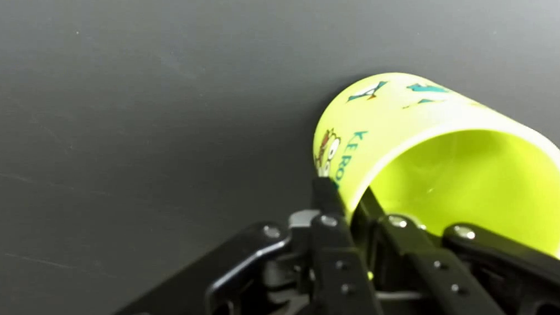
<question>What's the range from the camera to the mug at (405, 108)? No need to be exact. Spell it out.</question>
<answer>Sixteen centimetres</answer>
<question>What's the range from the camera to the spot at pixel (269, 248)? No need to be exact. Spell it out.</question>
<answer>Eleven centimetres</answer>
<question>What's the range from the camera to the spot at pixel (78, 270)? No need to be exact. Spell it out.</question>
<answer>Twenty-seven centimetres</answer>
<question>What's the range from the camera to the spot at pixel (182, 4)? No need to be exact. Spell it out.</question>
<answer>Twenty-one centimetres</answer>
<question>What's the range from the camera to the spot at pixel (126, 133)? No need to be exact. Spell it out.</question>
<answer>Twenty-four centimetres</answer>
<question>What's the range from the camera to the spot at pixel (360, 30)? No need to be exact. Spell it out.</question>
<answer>Twenty-two centimetres</answer>
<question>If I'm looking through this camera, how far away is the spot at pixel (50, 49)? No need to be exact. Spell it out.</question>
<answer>Twenty-two centimetres</answer>
